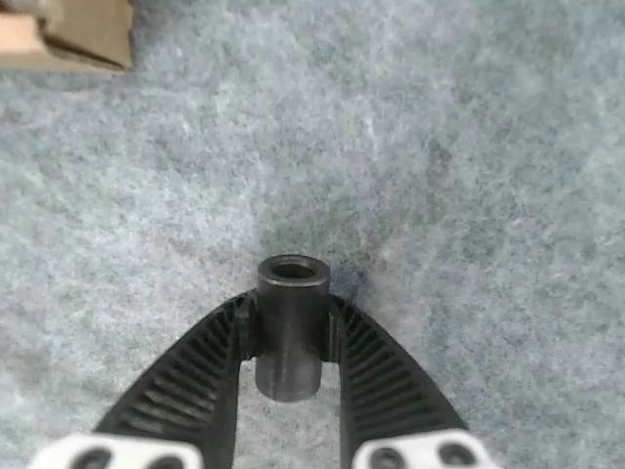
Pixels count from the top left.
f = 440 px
Comparing how far the sleeve near (x=291, y=337) and the surface at (x=532, y=358) are from the camera, the nearer is the sleeve near (x=291, y=337).
The camera depth at the surface at (x=562, y=255) is 12.7 cm.
Seen from the camera, the surface at (x=150, y=271) lies at a depth of 12.4 cm.
The distance from the surface at (x=142, y=218) to the sleeve near (x=291, y=337) is 5.2 cm.
The surface at (x=142, y=218) appears at a camera distance of 12.0 cm.
The camera sees the surface at (x=104, y=198) at a depth of 11.9 cm.
In camera coordinates, the surface at (x=230, y=229) has a depth of 12.2 cm.
